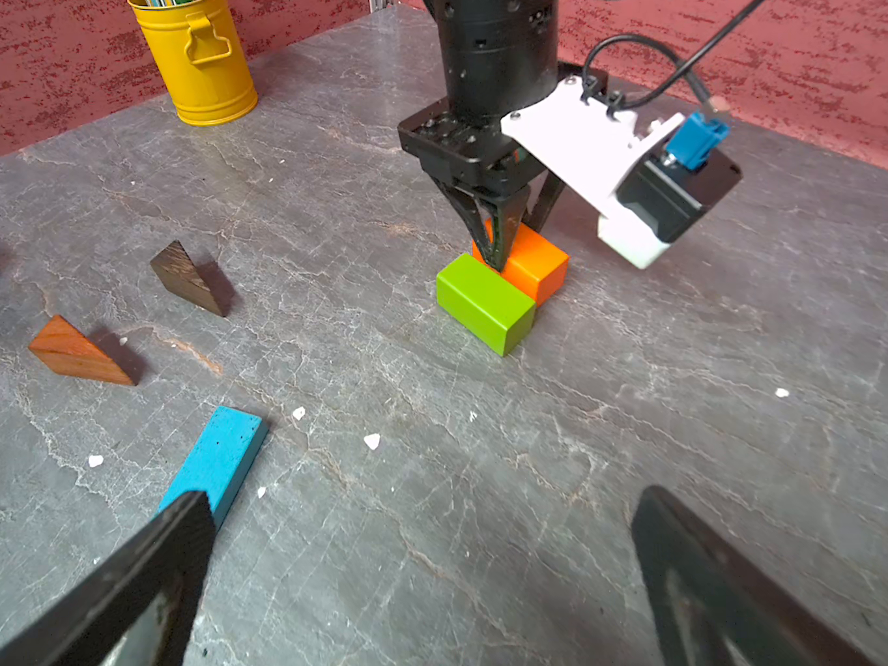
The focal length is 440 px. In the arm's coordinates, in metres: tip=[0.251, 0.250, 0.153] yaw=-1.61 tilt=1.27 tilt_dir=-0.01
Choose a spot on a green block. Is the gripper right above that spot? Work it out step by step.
Green block: at (477, 296)
Spot straight below the gripper: (440, 642)
Offset right in the picture ≈ 0.029 m
Offset up in the picture ≈ 0.158 m
Picture right, in the arm's axes = (cos(yaw), sin(yaw)) = (cos(-1.61), sin(-1.61)) = (-0.039, -0.999)
Picture up, in the arm's axes = (-sin(yaw), cos(yaw)) = (0.999, -0.039)
Move = offset right · picture right + offset up · picture up = 0.029 · (-0.039, -0.999) + 0.158 · (0.999, -0.039) = (0.157, -0.035) m
Target = tip + move = (0.251, 0.250) + (0.157, -0.035) = (0.408, 0.215) m
Distance to move = √(0.157² + (-0.035)²) = 0.161 m
Lined up (within 0.02 m)? 0.161 ≥ 0.02, so no
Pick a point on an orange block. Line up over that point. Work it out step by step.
Orange block: at (534, 271)
Spot straight below the gripper: (440, 642)
Offset right in the picture ≈ 0.064 m
Offset up in the picture ≈ 0.168 m
Picture right, in the arm's axes = (cos(yaw), sin(yaw)) = (cos(-1.61), sin(-1.61)) = (-0.039, -0.999)
Picture up, in the arm's axes = (-sin(yaw), cos(yaw)) = (0.999, -0.039)
Move = offset right · picture right + offset up · picture up = 0.064 · (-0.039, -0.999) + 0.168 · (0.999, -0.039) = (0.165, -0.070) m
Target = tip + move = (0.251, 0.250) + (0.165, -0.070) = (0.416, 0.180) m
Distance to move = √(0.165² + (-0.070)²) = 0.179 m
Lined up to begin with (within 0.02 m)? 0.179 ≥ 0.02, so no
